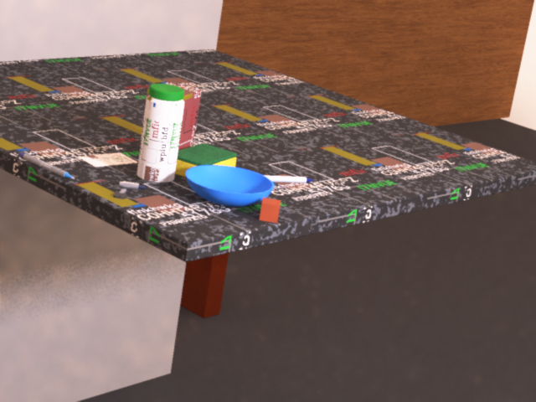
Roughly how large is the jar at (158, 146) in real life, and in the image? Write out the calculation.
True size ~ 15.9 cm
Edges: (154, 184), (167, 84)
Size in pixels = sqrt((167 - 154)**2 + (184 - 84)**2) = 101 px
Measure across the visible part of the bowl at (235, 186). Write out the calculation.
True size ~ 13.1 cm
Edges: (187, 181), (271, 191)
Size in pixels = sqrt((271 - 187)**2 + (191 - 181)**2) = 85 px
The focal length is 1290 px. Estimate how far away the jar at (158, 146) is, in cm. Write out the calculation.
Distance = focal length * true size / size in pixels = 1290 * 15.9 / 101 = 203.1 cm
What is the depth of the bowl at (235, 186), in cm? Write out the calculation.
Distance = focal length * true size / size in pixels = 1290 * 13.1 / 85 = 198.8 cm
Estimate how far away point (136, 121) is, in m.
2.41
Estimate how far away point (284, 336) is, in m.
3.76
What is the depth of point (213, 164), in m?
2.13
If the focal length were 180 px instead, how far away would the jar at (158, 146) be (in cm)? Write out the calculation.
Distance = focal length * true size / size in pixels = 180 * 15.9 / 101 = 28.3 cm
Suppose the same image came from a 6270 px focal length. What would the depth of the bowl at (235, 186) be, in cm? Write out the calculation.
Distance = focal length * true size / size in pixels = 6270 * 13.1 / 85 = 966.3 cm
